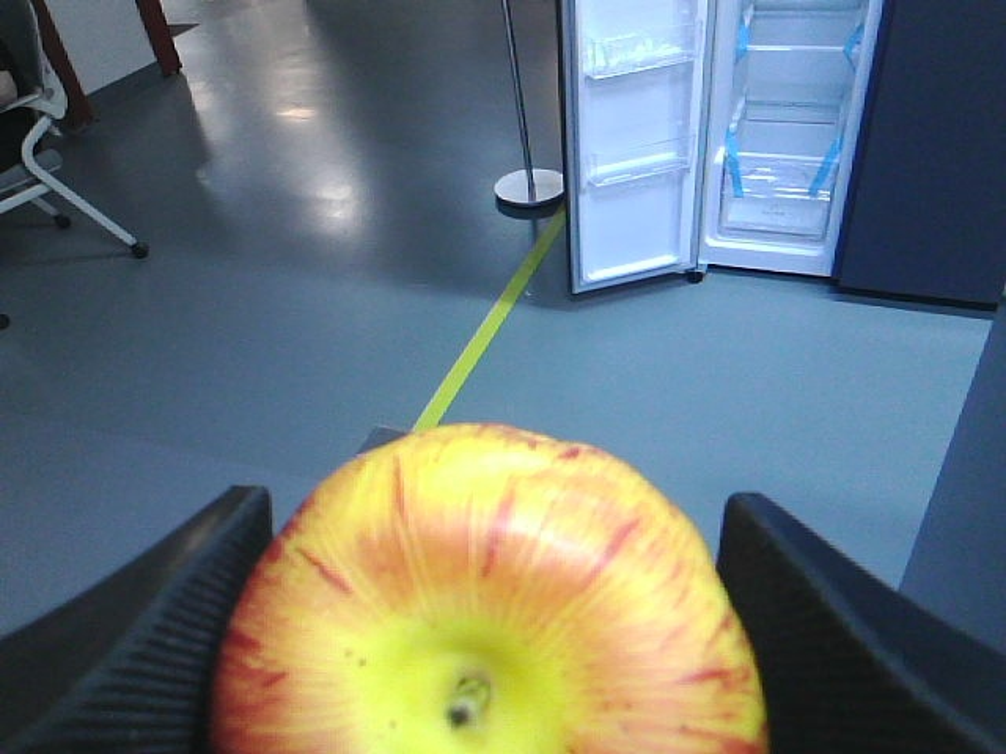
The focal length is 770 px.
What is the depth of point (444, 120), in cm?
351.6
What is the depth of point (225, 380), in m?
2.143
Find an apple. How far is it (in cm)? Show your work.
Pixel: (488, 605)
Edge pixels: (245, 588), (722, 588)
Size in pixels = 722 - 245 = 477 px
Real size ≈ 5.8 cm
Distance = focal length · real size / size in pixels = 770 · 5.8 / 477 = 9.4 cm
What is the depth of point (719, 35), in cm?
188.8
